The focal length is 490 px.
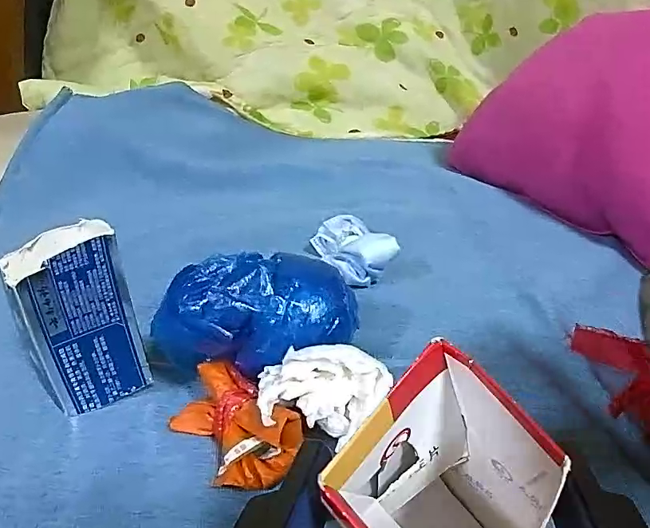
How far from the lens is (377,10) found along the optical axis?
2.854 ft

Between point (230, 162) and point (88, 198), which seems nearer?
point (88, 198)

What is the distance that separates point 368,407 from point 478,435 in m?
0.099

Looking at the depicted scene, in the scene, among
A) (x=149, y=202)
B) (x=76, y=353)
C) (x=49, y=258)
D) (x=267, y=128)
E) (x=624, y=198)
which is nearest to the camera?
(x=49, y=258)

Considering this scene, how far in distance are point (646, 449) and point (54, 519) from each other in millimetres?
300

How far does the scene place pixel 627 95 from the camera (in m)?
0.389

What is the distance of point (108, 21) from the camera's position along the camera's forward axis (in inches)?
32.91

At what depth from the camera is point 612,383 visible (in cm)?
24.8

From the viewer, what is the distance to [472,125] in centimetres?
56.8

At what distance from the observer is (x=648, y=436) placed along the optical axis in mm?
208

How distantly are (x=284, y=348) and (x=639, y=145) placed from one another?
363 millimetres

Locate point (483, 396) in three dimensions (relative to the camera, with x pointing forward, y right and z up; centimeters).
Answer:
(10.2, 3.5, -2.9)

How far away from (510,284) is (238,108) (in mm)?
488

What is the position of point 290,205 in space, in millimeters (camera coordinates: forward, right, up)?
(468, -34, 56)

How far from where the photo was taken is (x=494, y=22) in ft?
2.694

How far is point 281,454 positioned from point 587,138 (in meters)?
0.397

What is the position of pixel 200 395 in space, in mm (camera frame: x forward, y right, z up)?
(254, -69, -68)

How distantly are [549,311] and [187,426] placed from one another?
9.65 inches

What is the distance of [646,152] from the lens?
1.193 ft

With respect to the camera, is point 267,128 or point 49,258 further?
point 267,128

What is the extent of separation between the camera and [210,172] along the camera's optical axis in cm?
52.5

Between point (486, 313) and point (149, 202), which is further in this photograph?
point (149, 202)

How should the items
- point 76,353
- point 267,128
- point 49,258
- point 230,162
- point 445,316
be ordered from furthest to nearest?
point 267,128, point 230,162, point 445,316, point 76,353, point 49,258
